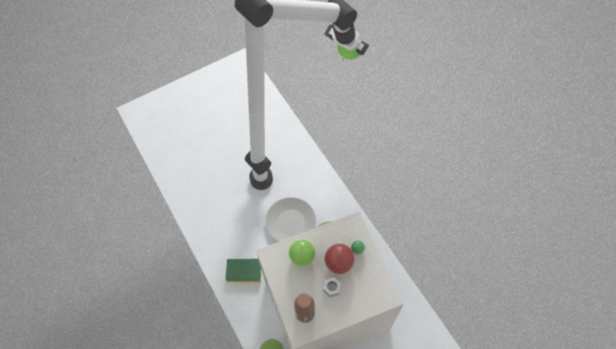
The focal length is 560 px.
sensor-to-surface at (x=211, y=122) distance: 1.89m
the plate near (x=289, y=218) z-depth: 1.72m
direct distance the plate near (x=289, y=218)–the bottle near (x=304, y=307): 0.54m
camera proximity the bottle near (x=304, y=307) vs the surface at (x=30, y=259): the bottle near (x=304, y=307)
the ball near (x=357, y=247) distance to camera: 1.35m
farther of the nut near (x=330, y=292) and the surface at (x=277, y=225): the surface at (x=277, y=225)
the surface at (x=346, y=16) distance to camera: 1.30m
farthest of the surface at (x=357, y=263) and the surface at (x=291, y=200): the surface at (x=291, y=200)
